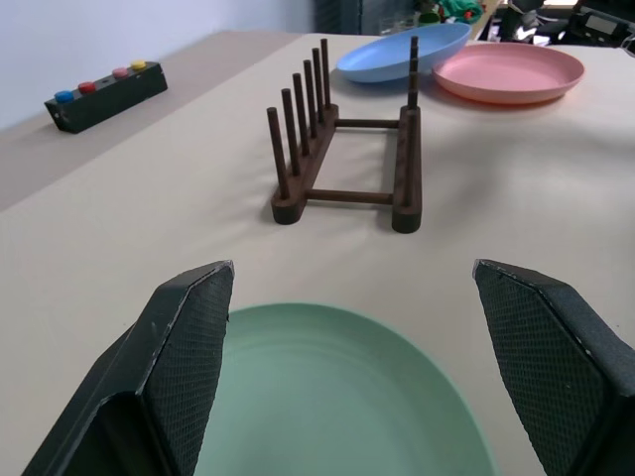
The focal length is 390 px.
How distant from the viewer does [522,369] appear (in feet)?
0.262

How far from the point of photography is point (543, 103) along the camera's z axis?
1.559 ft

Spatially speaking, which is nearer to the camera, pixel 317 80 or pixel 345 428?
pixel 345 428

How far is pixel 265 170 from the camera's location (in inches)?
16.38

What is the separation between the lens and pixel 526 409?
0.257 feet

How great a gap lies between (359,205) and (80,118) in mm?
449

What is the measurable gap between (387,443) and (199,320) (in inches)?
5.70

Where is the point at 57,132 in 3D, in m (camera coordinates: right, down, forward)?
(-0.379, -0.158, 0.565)

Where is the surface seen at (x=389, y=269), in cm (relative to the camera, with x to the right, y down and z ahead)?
(5.1, 2.0, 28.0)

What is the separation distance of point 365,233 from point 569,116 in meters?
0.307

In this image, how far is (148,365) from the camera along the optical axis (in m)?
0.060

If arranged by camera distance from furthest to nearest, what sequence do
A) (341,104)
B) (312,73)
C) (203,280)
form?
(341,104) > (312,73) > (203,280)

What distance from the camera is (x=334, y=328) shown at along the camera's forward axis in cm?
23.3

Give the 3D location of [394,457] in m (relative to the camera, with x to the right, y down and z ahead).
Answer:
(0.035, 0.100, 0.180)

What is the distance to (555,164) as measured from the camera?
1.203 ft

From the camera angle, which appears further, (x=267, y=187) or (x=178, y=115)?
(x=178, y=115)

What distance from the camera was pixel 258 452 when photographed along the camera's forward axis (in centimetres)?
19.0

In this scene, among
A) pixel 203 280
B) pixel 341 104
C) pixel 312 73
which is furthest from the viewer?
pixel 341 104

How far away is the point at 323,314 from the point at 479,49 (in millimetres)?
583

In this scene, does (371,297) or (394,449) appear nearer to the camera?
(394,449)

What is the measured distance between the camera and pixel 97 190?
0.415 metres

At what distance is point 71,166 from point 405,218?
407 millimetres

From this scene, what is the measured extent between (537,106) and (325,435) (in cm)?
45.9
